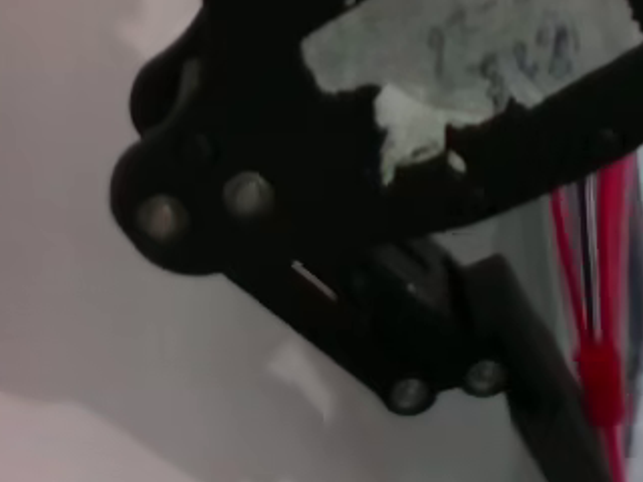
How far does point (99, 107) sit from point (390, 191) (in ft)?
0.305

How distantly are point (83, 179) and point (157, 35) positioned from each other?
0.104 ft

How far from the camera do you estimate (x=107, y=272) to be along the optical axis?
212mm

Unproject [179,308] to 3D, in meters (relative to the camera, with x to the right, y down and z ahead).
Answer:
(-0.025, 0.012, 0.218)

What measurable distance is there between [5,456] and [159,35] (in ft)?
0.261

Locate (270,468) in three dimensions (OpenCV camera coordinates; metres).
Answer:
(-0.009, 0.042, 0.223)

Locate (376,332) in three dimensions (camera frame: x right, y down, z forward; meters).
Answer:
(0.008, 0.013, 0.173)

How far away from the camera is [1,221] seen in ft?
0.667

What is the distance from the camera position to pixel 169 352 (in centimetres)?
21.6

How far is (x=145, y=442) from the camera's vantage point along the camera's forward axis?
21.1 centimetres

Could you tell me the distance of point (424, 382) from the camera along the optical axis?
17.9 cm

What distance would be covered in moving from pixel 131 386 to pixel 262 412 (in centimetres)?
2.6

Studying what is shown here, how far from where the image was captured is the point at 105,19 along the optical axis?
0.219 meters

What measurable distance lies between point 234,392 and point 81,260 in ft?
0.120

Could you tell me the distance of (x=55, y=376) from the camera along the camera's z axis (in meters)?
0.205

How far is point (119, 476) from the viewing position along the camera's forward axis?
0.682 ft

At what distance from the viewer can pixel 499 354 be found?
179 mm
